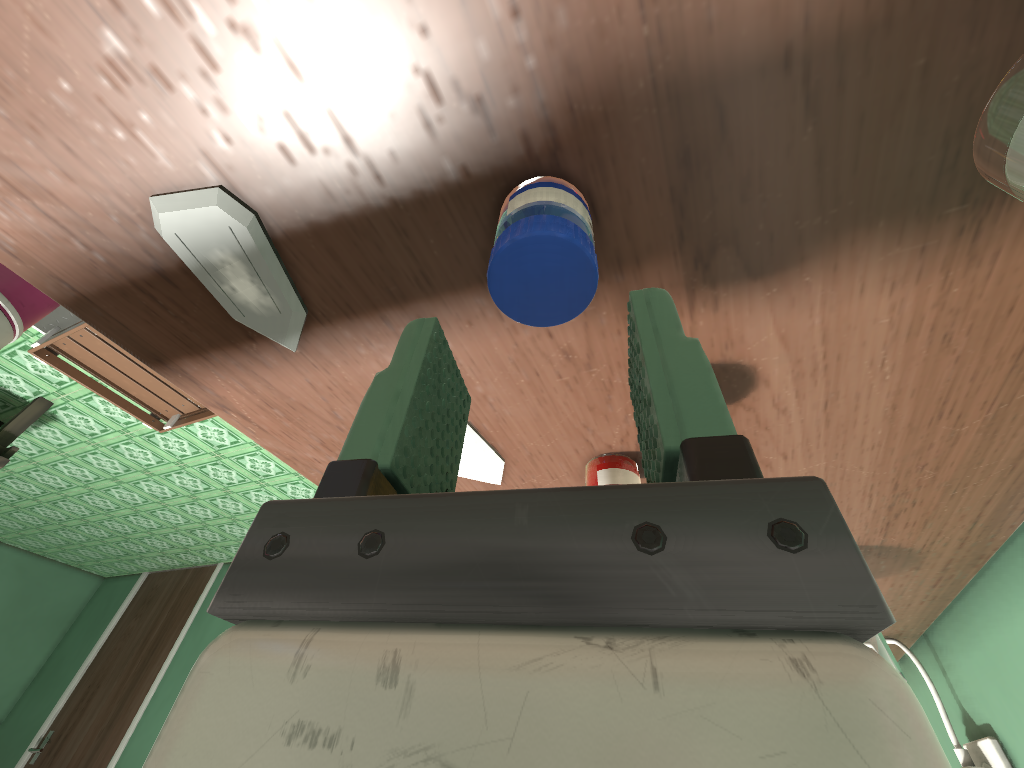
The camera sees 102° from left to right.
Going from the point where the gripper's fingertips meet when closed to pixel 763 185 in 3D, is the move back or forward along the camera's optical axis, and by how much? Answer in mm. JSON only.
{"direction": "forward", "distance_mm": 20}

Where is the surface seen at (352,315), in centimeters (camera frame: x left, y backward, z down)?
(8.0, -20.9, -3.4)

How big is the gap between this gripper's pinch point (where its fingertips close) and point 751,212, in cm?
10.3

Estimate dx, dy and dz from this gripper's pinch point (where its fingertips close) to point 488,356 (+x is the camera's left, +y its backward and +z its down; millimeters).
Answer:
(21, -92, -5)

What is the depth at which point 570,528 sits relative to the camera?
0.205ft

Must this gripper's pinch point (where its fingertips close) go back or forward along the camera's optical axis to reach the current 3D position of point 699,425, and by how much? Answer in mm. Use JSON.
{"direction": "back", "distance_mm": 53}

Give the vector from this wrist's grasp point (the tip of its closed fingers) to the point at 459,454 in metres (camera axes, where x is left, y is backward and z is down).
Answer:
(0.025, 0.000, 0.032)

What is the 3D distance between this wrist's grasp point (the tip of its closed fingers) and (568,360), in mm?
92

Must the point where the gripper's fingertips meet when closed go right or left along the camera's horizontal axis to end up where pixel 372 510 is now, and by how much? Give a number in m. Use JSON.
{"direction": "left", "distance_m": 0.033}

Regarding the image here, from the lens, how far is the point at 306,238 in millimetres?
180

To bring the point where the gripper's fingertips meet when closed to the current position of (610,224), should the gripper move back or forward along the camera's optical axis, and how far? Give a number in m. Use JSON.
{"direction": "forward", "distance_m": 0.035}

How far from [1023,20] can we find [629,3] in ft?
0.357

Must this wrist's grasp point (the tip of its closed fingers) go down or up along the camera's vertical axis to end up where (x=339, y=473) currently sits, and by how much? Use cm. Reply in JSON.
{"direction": "down", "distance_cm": 2.8}

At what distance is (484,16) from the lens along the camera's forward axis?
12.3 centimetres

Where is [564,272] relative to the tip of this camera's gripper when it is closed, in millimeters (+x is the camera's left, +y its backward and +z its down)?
(-8, -1, -25)

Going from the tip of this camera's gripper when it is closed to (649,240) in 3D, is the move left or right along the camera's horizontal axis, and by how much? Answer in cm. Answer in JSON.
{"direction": "right", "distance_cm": 4.7}

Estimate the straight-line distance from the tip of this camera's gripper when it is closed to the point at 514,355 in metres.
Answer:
0.090

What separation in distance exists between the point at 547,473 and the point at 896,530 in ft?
0.922

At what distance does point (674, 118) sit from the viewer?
0.453ft

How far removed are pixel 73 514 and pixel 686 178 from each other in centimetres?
360.4
